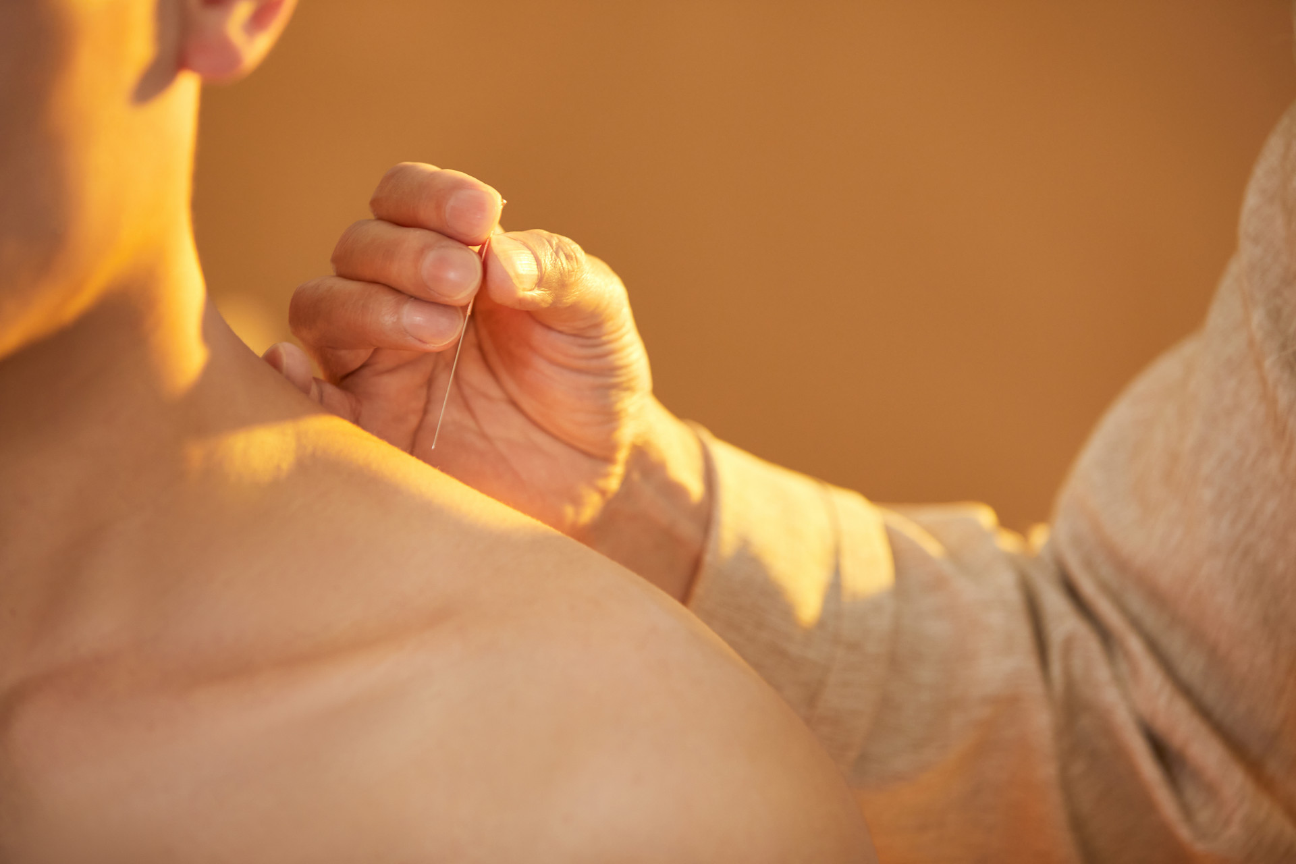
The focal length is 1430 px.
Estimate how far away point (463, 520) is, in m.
0.26
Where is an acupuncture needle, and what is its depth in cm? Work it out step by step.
Pixel: (459, 346)
Edge pixels: (433, 447), (487, 237)
Size in the image = sqrt((487 - 433)^2 + (447 - 237)^2) = 217 px
True size ≈ 4.7 cm
Distance = focal length * true size / size in the image = 1430 * 4.7 / 217 = 31.0 cm
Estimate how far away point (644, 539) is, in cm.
34.2
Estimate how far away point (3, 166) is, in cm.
22.5
